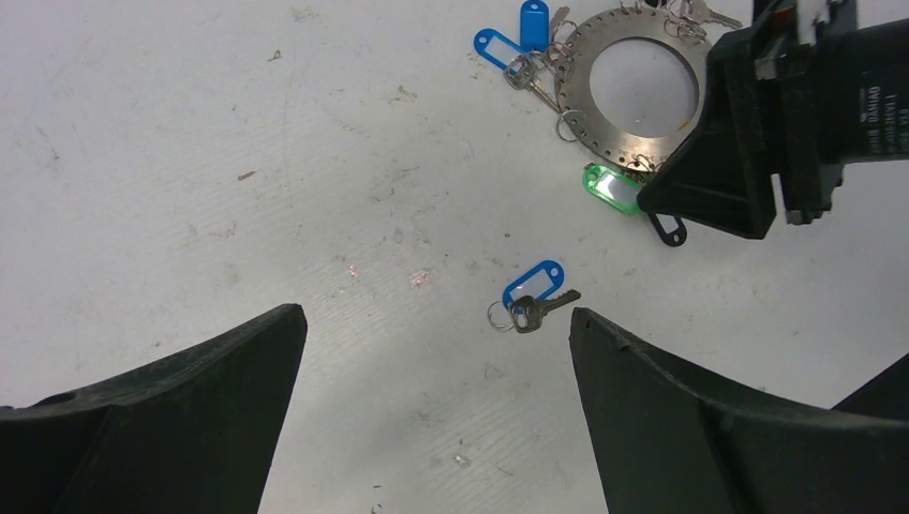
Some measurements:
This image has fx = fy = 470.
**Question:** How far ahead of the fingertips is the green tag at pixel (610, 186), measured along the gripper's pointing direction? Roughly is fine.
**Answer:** approx. 17 cm

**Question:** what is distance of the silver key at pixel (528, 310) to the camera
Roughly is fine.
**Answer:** approx. 32 cm

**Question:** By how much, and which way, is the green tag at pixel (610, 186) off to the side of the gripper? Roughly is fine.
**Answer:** right 12 cm

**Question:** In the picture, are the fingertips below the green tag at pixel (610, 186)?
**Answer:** yes

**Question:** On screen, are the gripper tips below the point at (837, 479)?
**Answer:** no

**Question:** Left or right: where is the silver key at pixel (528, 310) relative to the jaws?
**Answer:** right

